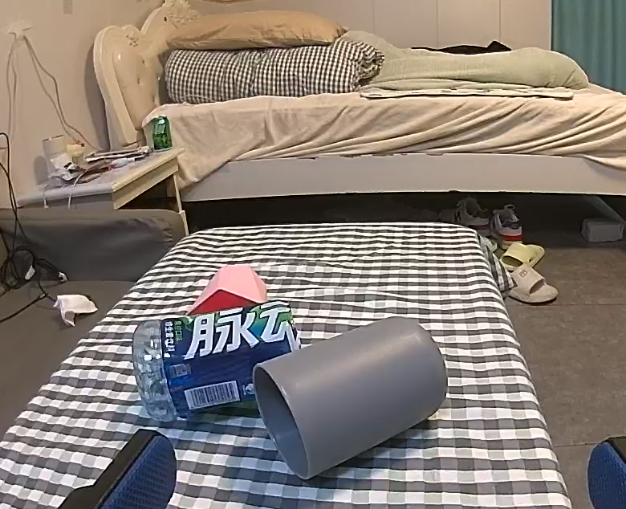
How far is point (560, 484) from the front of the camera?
0.768ft

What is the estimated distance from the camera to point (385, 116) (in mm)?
1644

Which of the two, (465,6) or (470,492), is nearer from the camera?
(470,492)

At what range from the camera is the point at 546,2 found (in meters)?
2.67

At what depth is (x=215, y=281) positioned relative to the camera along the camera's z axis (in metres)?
0.42

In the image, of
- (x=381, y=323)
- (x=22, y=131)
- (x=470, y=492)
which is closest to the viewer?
(x=470, y=492)

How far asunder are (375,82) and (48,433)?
1967 mm

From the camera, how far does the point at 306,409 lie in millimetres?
242

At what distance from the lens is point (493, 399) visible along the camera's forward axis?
311mm

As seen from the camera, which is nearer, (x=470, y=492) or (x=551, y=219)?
(x=470, y=492)

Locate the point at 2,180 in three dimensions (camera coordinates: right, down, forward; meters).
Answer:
(-0.921, -0.231, 1.237)

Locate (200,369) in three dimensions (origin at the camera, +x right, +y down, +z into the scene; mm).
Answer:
(-72, 71, 300)

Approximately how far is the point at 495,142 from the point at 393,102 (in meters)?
0.38

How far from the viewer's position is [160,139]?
1641 millimetres

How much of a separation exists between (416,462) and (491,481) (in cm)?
4.6

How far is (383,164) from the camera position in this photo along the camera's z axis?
1682 millimetres

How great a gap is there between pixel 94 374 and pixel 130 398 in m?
0.05

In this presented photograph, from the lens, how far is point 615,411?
920 mm

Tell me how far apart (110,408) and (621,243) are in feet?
6.61

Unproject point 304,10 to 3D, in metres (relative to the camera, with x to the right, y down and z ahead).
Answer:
(-0.099, -1.597, 2.964)

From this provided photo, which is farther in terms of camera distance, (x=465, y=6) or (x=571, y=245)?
(x=465, y=6)

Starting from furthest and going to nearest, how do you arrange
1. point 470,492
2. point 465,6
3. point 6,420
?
point 465,6
point 6,420
point 470,492

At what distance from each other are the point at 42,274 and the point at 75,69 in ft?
2.93
